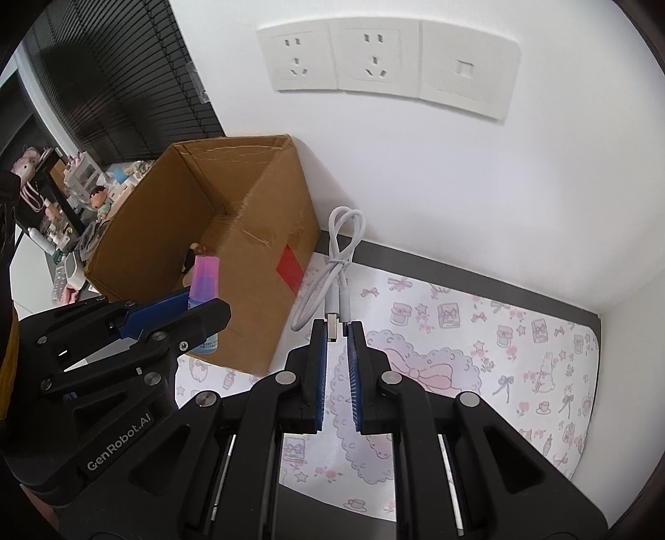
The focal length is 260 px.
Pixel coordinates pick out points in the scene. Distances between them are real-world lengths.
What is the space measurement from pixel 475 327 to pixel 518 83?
33.2cm

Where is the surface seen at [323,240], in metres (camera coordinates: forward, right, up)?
(0.456, -0.020, 0.039)

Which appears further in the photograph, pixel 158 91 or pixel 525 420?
pixel 158 91

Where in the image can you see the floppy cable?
[339, 266]

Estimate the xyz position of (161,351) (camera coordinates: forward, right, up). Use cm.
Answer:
(7.9, -6.7, -3.5)

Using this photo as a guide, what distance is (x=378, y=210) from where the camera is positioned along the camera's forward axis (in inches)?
14.32

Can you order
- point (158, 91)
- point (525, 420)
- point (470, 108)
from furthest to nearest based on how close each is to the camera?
point (158, 91) > point (525, 420) > point (470, 108)

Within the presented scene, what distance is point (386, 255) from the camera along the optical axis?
1.394 ft

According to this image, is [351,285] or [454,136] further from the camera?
[351,285]

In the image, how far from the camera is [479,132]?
0.195m

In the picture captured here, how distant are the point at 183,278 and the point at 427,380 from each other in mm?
467

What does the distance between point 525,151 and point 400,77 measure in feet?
0.462

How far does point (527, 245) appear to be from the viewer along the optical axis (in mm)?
281

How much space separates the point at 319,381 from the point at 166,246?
452mm

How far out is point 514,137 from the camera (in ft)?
0.582

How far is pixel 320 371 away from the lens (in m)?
0.081

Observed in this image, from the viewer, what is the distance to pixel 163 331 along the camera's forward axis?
0.297 ft

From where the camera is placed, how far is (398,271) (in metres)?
0.407
